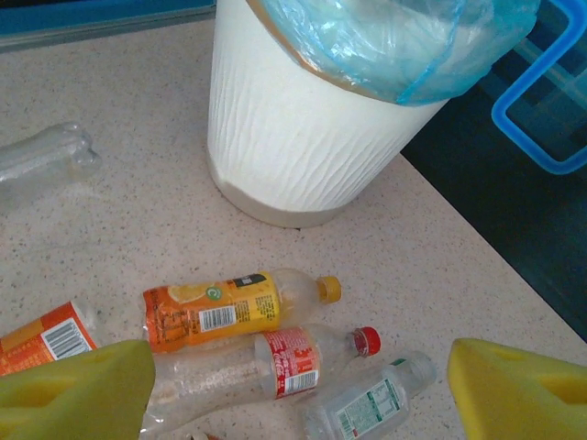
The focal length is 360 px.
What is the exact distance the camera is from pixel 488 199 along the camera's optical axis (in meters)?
0.55

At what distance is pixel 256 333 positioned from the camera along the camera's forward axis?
0.35 metres

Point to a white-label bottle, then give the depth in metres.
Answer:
(367, 403), 0.325 metres

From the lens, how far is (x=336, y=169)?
1.168ft

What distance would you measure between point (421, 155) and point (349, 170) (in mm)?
286

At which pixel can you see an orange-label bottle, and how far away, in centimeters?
[229,307], 33.6 centimeters

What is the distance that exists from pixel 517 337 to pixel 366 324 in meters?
0.24

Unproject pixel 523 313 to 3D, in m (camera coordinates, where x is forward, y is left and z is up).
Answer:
(0.526, -0.338, -0.132)

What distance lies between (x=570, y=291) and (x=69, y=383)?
0.64 metres

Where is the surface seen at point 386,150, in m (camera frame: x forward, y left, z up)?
(0.350, -0.089, 0.071)

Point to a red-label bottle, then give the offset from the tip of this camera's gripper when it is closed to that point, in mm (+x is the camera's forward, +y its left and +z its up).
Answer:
[289, 363], offset (231, 6, -92)

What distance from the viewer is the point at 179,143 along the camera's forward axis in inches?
19.09

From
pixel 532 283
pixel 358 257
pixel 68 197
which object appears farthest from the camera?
pixel 532 283

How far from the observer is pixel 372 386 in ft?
1.11

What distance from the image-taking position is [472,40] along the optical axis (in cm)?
22.9

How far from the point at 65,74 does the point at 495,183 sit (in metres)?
0.63

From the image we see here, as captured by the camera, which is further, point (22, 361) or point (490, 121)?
point (490, 121)

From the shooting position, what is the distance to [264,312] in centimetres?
34.7

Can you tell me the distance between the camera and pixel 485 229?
571 mm

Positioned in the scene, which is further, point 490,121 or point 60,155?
point 490,121
